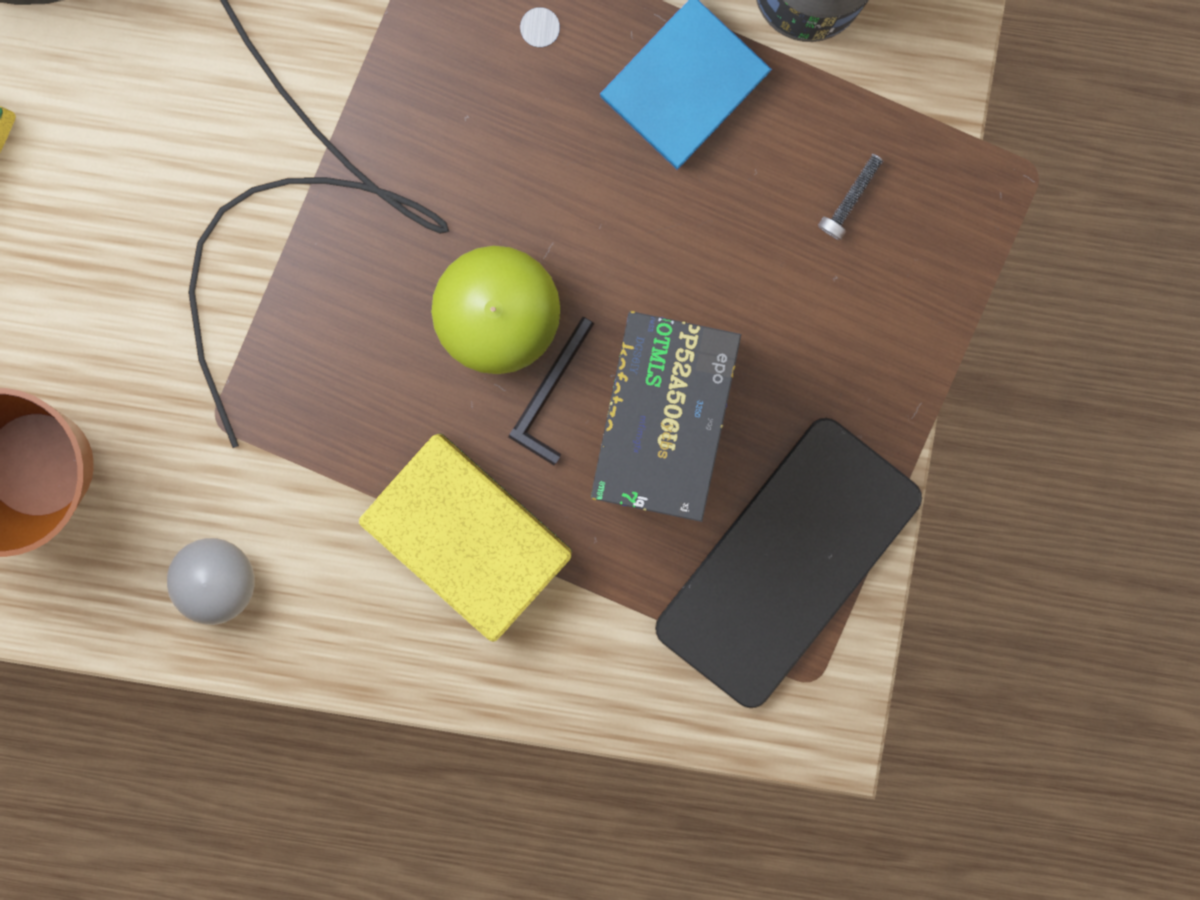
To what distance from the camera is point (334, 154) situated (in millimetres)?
1562

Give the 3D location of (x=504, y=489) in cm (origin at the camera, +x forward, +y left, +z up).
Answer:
(156.8, 5.4, -2.2)

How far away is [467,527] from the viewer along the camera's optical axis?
1.536m

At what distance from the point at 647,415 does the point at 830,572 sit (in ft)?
0.630

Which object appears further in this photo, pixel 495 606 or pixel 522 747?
pixel 522 747

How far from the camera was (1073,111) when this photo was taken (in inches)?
89.10

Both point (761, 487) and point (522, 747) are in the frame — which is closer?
point (761, 487)

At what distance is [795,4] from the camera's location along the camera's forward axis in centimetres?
143.1

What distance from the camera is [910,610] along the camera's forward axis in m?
2.279

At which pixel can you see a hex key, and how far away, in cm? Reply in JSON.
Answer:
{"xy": [545, 393], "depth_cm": 156.3}

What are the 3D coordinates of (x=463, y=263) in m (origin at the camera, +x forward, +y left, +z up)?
(1.518, 0.074, 0.102)

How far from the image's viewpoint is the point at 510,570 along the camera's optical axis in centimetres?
153.7

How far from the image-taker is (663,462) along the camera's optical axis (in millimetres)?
1430

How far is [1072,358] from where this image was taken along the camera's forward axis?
227.1cm

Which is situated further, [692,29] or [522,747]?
[522,747]

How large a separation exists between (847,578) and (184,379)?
15.34 inches

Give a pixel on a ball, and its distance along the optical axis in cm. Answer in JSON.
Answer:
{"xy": [210, 581], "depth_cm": 152.7}

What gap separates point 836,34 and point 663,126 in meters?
0.111

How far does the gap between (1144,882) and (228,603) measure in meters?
1.031
